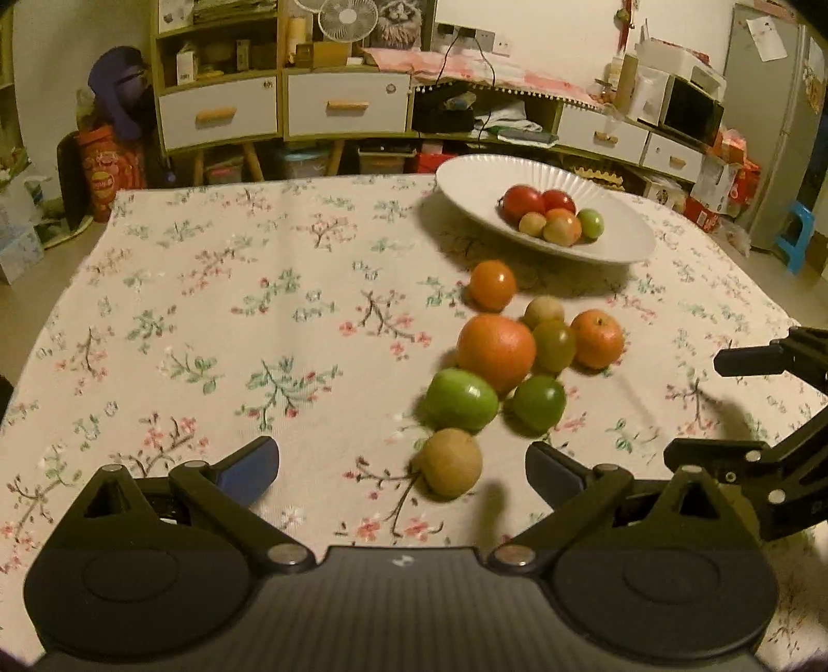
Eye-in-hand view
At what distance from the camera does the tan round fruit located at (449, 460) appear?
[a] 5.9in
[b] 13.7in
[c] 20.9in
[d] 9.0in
[a]
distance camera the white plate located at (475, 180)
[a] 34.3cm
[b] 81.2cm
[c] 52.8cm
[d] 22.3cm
[a]
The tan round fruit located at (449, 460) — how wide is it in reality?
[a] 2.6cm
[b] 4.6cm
[a]
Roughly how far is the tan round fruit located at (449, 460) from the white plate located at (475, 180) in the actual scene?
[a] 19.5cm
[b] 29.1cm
[b]
